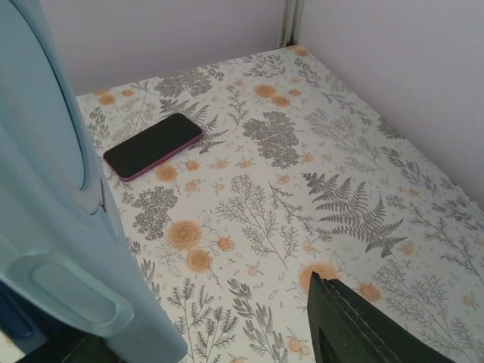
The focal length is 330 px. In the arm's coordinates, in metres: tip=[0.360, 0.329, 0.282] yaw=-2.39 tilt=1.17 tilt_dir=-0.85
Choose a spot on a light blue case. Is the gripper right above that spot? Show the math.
Light blue case: at (4, 181)
Where the gripper would land: below the picture
Error right in the picture ≈ -0.033 m
Error up in the picture ≈ -0.010 m (measured parallel to the ground, though from here the point appears above the landing spot)
Picture right, in the arm's axes = (cos(yaw), sin(yaw)) = (cos(-2.39), sin(-2.39)) = (-0.731, -0.683)
Picture up, in the arm's axes = (-sin(yaw), cos(yaw)) = (0.683, -0.731)
Move = error right × picture right + error up × picture up = -0.033 × (-0.731, -0.683) + (-0.010) × (0.683, -0.731) = (0.017, 0.030) m
Goal = tip + move = (0.360, 0.329) + (0.017, 0.030) = (0.377, 0.359) m
Length of the move = √(0.017² + 0.030²) = 0.034 m
Lined up (within 0.02 m)? 0.034 ≥ 0.02, so no
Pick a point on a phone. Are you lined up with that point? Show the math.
Phone: at (143, 151)
Where the gripper would land: below the picture
Error right in the picture ≈ -0.122 m
Error up in the picture ≈ 0.325 m
Picture right, in the arm's axes = (cos(yaw), sin(yaw)) = (cos(-2.39), sin(-2.39)) = (-0.731, -0.683)
Picture up, in the arm's axes = (-sin(yaw), cos(yaw)) = (0.683, -0.731)
Move = error right × picture right + error up × picture up = -0.122 × (-0.731, -0.683) + 0.325 × (0.683, -0.731) = (0.311, -0.154) m
Goal = tip + move = (0.360, 0.329) + (0.311, -0.154) = (0.671, 0.175) m
Length of the move = √(0.311² + (-0.154)²) = 0.347 m
Lined up (within 0.02 m)? 0.347 ≥ 0.02, so no
